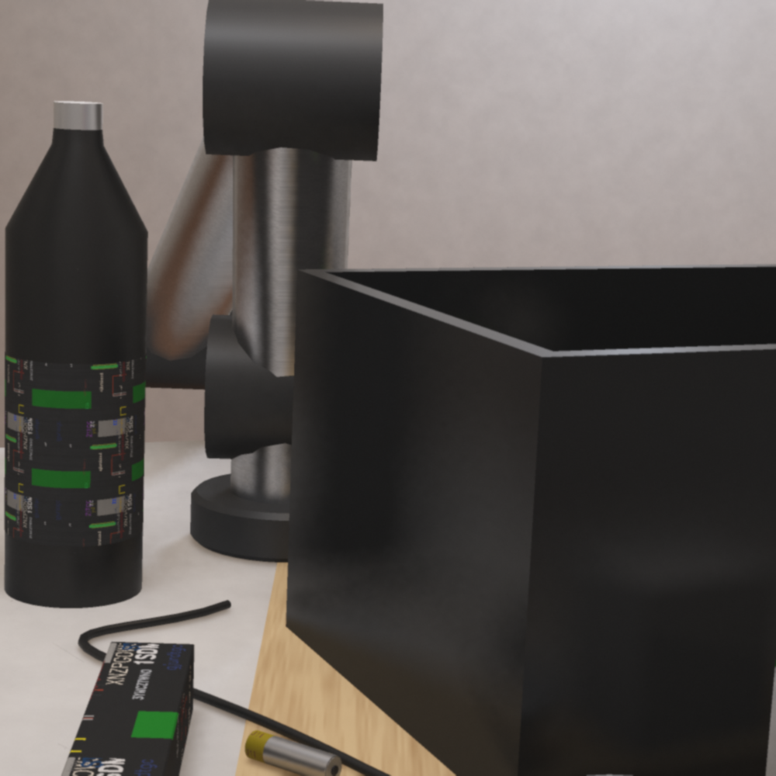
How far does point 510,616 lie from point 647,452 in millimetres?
98

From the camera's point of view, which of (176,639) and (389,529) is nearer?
(389,529)

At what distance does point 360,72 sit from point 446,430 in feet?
1.043

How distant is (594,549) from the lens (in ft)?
2.655

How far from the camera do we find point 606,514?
2.652 ft

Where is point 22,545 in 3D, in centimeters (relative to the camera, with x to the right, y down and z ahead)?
(-22.8, 9.9, 111.1)

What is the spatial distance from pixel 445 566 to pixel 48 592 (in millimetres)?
335

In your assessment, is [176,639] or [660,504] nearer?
[660,504]

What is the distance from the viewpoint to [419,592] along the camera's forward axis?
907 mm

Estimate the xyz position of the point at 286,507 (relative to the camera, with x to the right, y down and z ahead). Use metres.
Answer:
(-0.070, 0.083, 1.233)

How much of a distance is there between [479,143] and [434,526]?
3.635 metres

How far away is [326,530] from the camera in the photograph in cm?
102.1

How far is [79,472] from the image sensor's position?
109.5 cm

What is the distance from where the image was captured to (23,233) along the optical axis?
107.5 cm

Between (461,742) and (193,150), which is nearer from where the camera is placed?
(461,742)

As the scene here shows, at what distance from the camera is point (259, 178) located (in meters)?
1.147

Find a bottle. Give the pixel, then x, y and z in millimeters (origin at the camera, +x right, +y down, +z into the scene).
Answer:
(74,376), at (-191, -7, 1083)

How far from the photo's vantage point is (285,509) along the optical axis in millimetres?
1227
